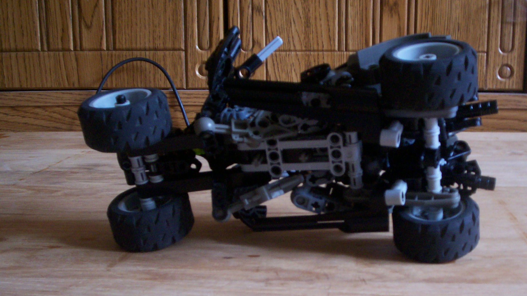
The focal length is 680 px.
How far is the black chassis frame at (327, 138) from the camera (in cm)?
35.3
